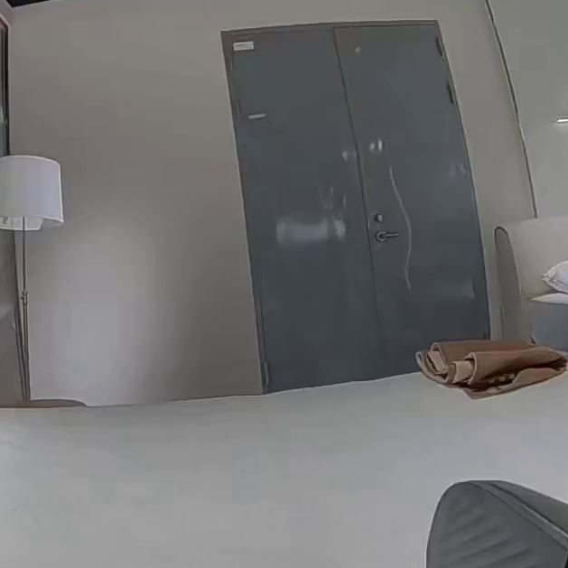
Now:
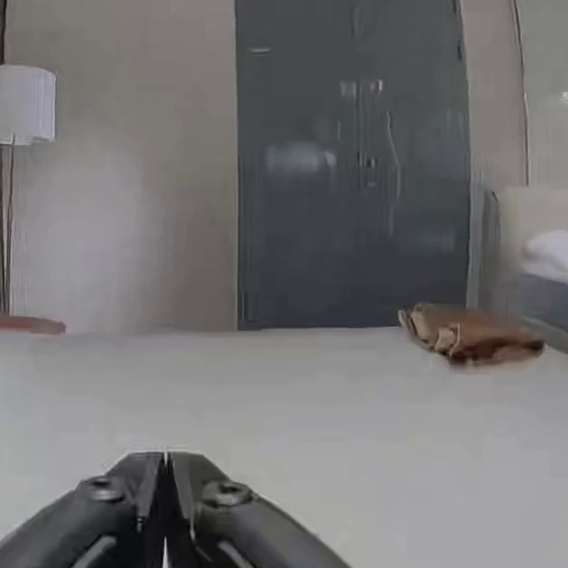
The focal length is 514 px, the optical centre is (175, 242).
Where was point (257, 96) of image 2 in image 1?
[259, 166]
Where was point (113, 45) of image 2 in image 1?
[114, 131]
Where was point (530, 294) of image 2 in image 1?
[554, 325]
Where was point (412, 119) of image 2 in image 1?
[413, 169]
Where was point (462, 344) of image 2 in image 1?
[480, 373]
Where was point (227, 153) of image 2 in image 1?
[235, 226]
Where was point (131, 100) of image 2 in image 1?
[136, 183]
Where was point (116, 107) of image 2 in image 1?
[122, 191]
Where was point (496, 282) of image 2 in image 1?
[517, 318]
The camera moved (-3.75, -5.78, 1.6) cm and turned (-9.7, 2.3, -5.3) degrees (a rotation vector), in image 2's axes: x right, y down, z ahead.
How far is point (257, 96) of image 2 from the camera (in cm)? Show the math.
In image 1: (259, 166)
Lens distortion: too large to triangulate
Estimated depth ~ 283.2 cm
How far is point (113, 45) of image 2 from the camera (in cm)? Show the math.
In image 1: (114, 131)
Lens distortion: too large to triangulate
Estimated depth ~ 283.3 cm
